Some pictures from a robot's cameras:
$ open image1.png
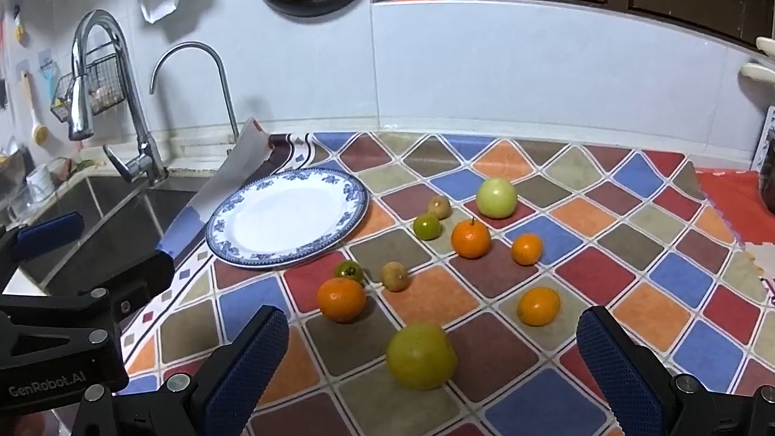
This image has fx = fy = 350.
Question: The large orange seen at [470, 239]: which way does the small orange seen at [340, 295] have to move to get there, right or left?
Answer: right

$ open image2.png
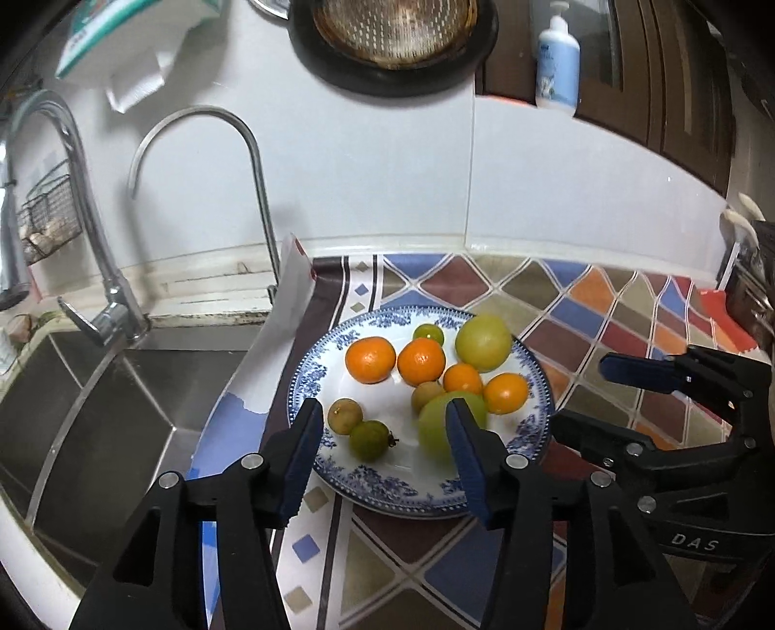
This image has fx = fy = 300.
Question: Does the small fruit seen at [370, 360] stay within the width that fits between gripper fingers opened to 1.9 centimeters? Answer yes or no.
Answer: no

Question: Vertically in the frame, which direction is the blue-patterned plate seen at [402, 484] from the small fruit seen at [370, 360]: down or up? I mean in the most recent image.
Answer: down

